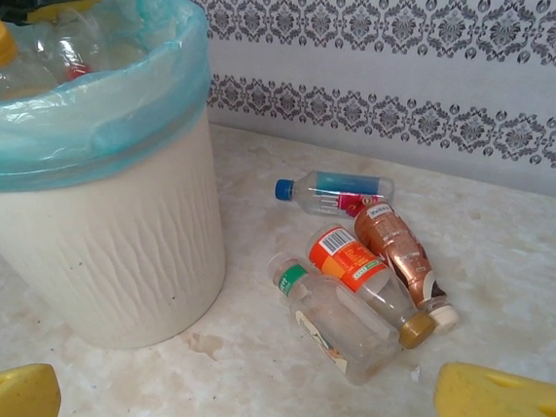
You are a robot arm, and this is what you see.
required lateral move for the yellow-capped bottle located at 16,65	left
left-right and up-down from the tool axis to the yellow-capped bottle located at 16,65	17.9 centimeters to the left, 6.5 centimeters up
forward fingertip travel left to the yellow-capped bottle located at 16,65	26.0 centimeters
